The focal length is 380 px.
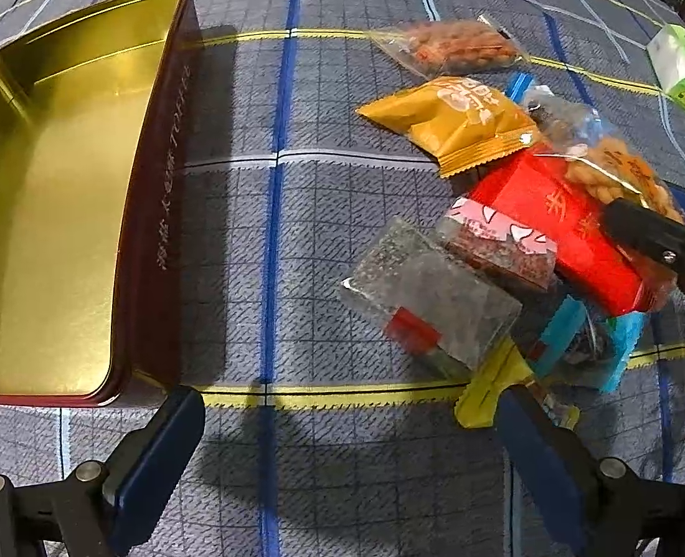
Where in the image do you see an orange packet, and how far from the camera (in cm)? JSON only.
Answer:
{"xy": [454, 121], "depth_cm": 15.3}

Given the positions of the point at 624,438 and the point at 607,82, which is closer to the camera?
the point at 624,438

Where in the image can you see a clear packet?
[435, 301]

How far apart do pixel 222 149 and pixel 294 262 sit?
0.244 feet

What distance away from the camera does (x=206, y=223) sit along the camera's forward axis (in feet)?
0.550

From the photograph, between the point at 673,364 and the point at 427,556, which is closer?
the point at 427,556

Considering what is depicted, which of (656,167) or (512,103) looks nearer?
(512,103)

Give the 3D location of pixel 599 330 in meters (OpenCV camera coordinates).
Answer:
(0.107, 0.021, 0.132)

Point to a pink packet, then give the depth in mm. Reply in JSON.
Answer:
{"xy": [497, 239], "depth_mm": 134}

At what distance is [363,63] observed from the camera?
20.6 centimetres

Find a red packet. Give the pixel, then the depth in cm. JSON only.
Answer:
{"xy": [553, 227], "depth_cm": 15.2}

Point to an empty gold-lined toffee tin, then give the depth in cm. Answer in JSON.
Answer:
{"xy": [155, 171], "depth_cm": 13.6}

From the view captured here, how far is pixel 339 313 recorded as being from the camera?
156 millimetres

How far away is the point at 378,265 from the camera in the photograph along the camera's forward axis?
0.139m

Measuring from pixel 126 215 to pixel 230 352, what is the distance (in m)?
0.068

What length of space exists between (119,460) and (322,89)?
198 mm

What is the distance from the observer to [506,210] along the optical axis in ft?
0.521

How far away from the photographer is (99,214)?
16.8 centimetres

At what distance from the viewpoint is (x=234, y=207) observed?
0.171 metres

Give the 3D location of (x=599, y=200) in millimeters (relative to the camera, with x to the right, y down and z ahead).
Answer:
(120, -37, 148)

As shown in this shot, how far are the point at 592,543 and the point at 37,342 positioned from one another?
0.726 feet

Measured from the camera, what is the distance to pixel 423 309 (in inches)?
5.24
